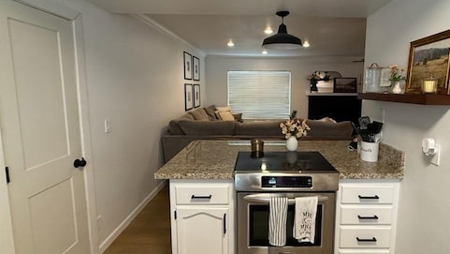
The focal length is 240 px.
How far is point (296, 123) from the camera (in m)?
2.31
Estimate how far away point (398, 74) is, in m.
1.72
